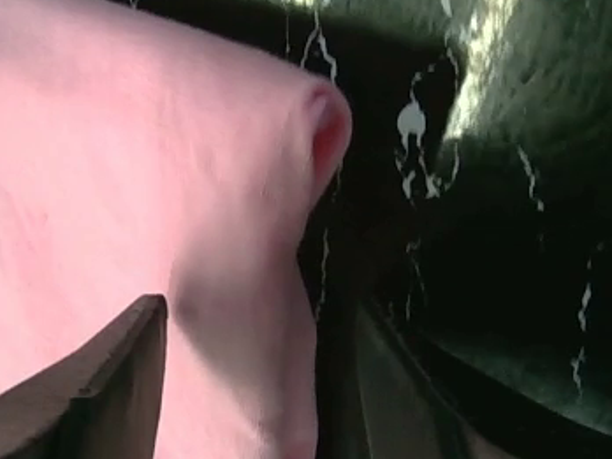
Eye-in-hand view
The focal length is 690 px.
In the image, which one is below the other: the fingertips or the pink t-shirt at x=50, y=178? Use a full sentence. In the image, the fingertips are below the pink t-shirt at x=50, y=178.
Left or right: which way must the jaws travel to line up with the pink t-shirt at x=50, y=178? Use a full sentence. Horizontally, the pink t-shirt at x=50, y=178 is offset from the gripper to the left.
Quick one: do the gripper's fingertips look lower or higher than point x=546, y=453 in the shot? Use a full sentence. In the shot, the gripper's fingertips appear higher than point x=546, y=453.
